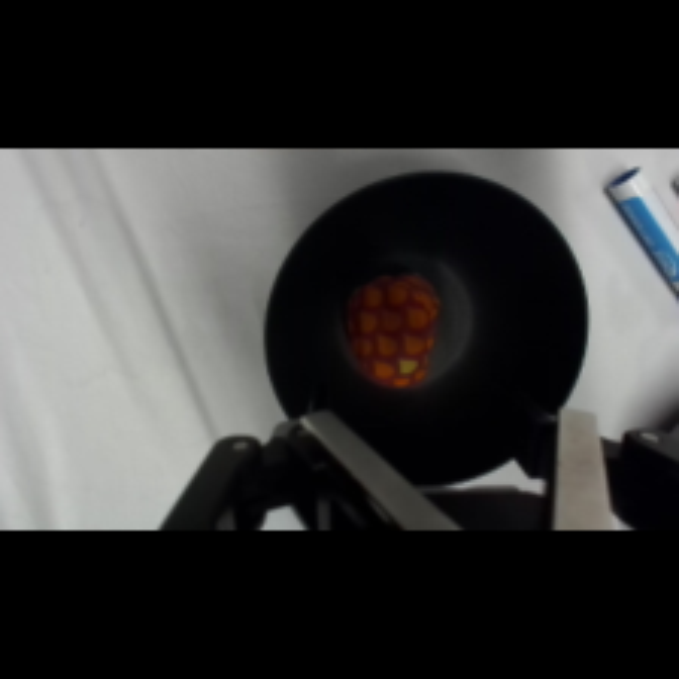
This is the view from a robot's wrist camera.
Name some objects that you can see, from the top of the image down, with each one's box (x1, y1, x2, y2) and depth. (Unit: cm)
1. blue and white marker: [609, 170, 679, 294]; 22.7 cm
2. black bowl: [267, 173, 588, 485]; 23.8 cm

